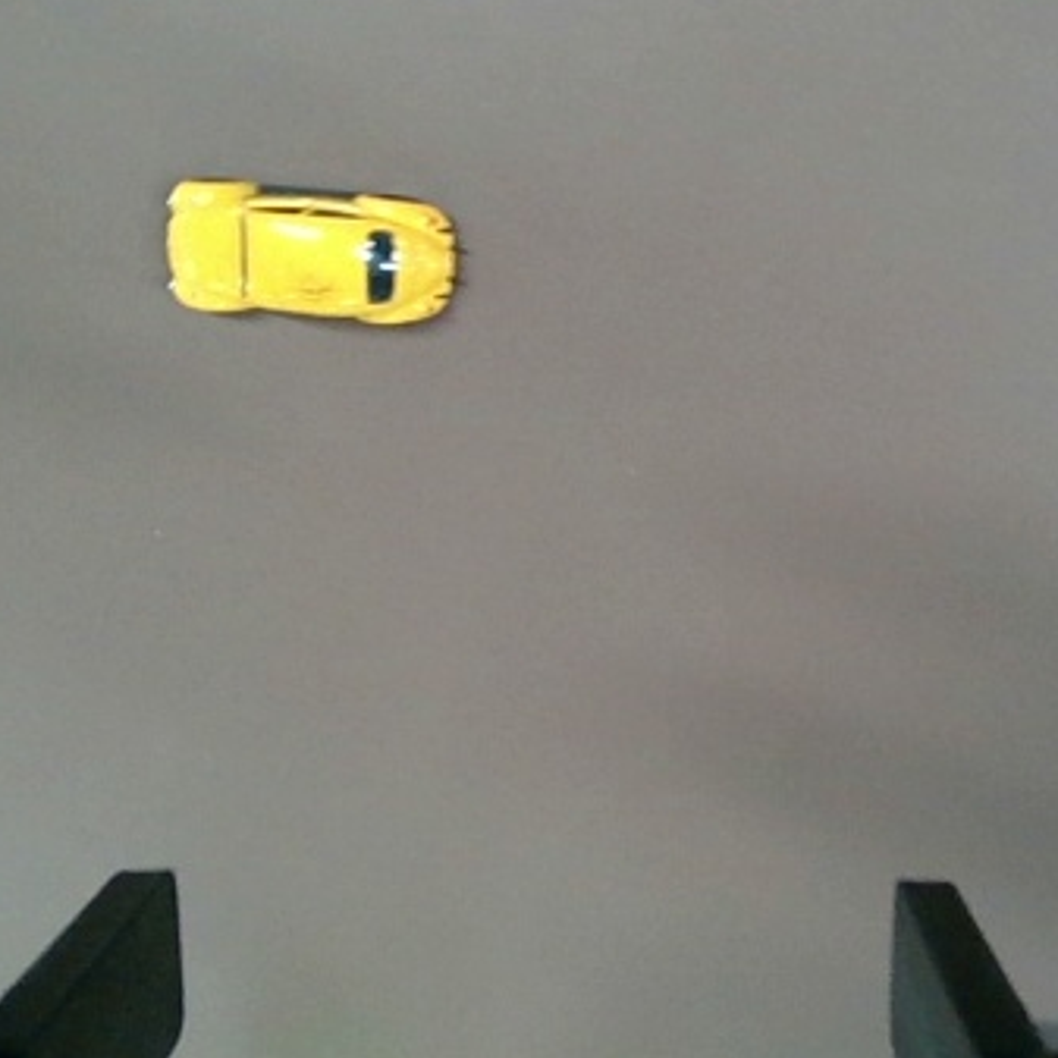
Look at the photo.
Is the car small enough across to fit a 0.019 meters opening? Yes or no?
No.
What's the depth to the car, in meters?
Approximately 0.423 meters.
What's the real length of the car, longest dimension, in meters?
Approximately 0.103 meters.
